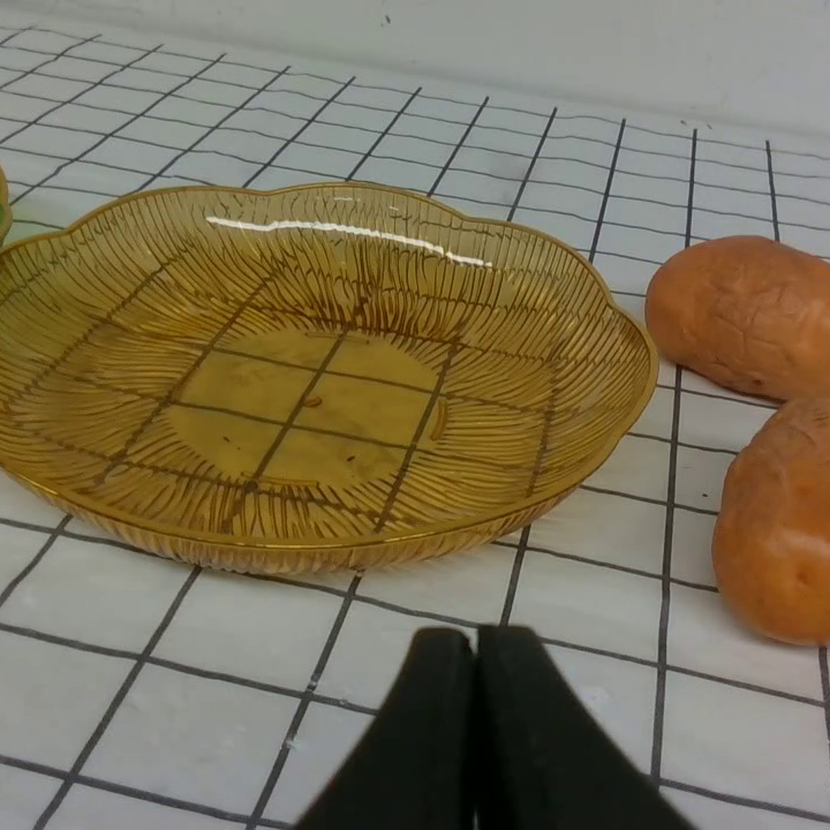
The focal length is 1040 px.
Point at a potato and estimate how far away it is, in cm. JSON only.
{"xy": [825, 545], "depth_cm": 28.7}
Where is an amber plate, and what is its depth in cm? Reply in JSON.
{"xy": [308, 378], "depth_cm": 41.6}
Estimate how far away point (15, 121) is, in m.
0.609
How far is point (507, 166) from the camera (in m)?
0.618
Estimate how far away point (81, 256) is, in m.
0.428
